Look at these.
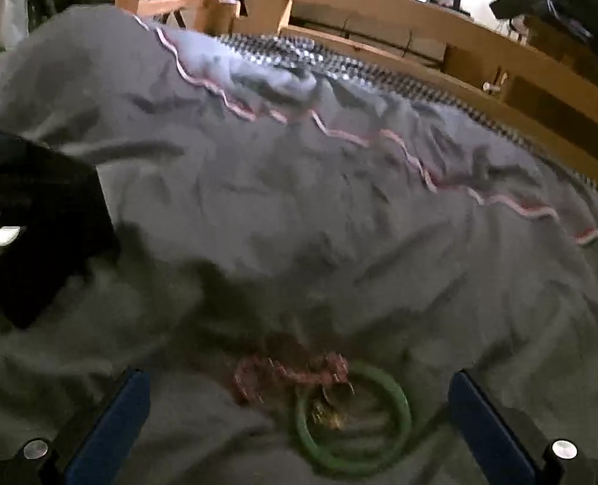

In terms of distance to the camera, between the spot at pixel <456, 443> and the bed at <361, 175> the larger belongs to the bed at <361, 175>.
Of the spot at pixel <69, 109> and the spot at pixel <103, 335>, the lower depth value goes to the spot at pixel <103, 335>.
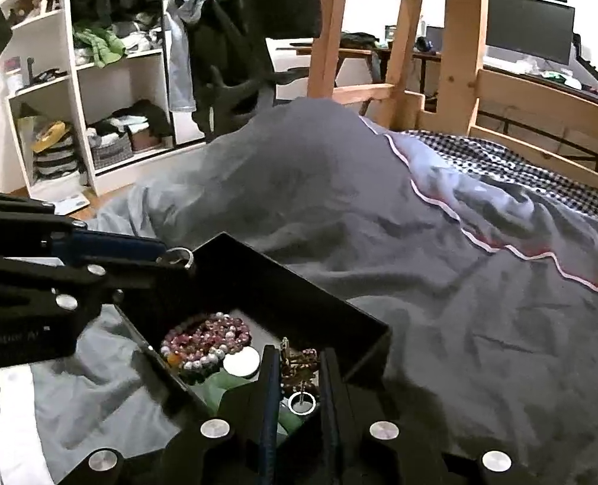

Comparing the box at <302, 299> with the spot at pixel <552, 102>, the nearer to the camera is the box at <302, 299>.
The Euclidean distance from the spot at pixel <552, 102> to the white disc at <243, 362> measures 75.2 cm.
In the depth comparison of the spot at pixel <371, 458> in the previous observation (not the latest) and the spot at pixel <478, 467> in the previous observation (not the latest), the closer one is the spot at pixel <478, 467> in the previous observation (not the latest).
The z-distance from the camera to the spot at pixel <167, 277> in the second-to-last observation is 22.1 cm.
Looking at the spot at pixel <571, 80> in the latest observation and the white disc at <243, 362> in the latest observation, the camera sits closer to the white disc at <243, 362> in the latest observation.
